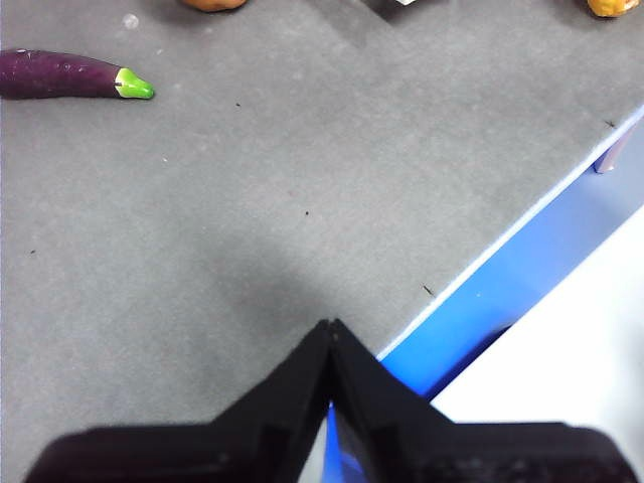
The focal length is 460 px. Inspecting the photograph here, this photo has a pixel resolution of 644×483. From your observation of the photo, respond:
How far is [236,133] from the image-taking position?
411mm

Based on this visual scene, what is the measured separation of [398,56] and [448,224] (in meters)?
0.177

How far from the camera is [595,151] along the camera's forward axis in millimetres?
373

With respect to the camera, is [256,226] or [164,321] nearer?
[164,321]

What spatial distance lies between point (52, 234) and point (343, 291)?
0.822 ft

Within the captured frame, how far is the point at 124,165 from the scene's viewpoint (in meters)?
0.408

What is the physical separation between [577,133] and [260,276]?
11.18 inches

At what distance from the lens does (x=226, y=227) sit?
37.4cm

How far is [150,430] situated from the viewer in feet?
0.187

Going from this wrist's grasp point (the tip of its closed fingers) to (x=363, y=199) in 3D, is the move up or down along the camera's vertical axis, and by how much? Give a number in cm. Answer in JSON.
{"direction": "up", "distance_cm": 6.4}

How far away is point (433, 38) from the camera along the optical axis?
0.433 m

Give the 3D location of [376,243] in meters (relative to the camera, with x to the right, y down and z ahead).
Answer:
(0.037, 0.001, 0.357)

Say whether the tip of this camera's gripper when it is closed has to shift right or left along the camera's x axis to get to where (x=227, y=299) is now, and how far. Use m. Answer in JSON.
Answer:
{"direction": "left", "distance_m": 0.079}

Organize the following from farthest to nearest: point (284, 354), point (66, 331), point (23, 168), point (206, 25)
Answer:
point (206, 25) → point (23, 168) → point (66, 331) → point (284, 354)

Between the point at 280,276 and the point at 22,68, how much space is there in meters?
0.309

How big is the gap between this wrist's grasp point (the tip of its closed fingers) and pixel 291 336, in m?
0.217

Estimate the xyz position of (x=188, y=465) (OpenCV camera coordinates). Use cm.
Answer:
(-1.6, 2.5, 5.2)

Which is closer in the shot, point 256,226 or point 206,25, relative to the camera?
point 256,226

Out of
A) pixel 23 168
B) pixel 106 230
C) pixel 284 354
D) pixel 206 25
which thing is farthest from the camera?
pixel 206 25

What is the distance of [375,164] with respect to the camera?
0.385 m

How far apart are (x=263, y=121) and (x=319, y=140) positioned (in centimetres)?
5.7

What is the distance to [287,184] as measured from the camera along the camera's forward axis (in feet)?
1.265

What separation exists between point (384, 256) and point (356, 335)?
0.065 m

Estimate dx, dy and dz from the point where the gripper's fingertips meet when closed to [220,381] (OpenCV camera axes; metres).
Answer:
(-0.078, 0.070, 0.203)

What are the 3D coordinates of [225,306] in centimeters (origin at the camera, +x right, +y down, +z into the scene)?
(-7.9, 4.9, 34.8)

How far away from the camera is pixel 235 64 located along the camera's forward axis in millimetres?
443
